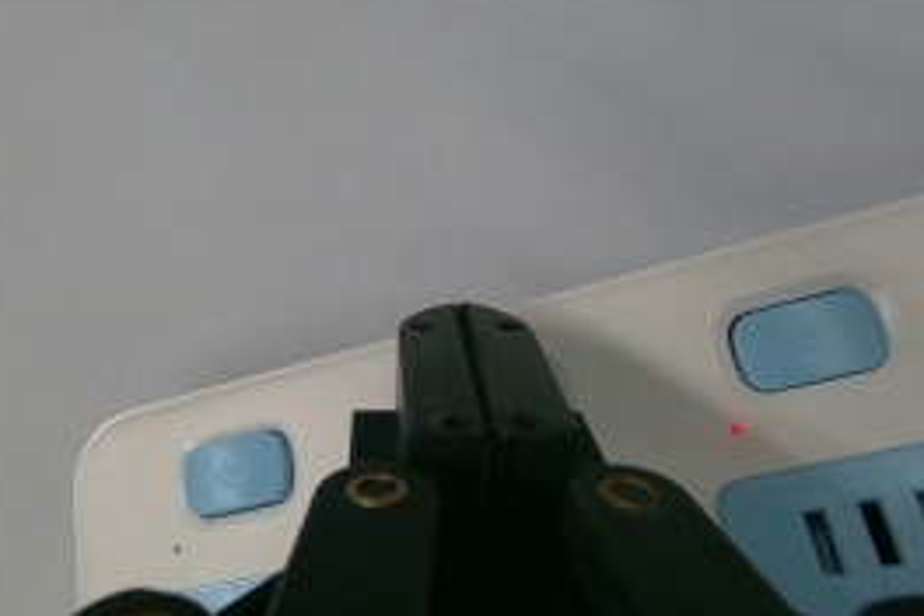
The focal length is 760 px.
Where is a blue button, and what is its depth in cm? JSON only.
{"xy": [806, 341], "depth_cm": 9.6}
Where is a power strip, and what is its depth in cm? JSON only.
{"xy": [897, 327], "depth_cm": 9.3}
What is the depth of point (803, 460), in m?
0.092
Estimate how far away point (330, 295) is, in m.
0.152
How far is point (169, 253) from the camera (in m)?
0.168
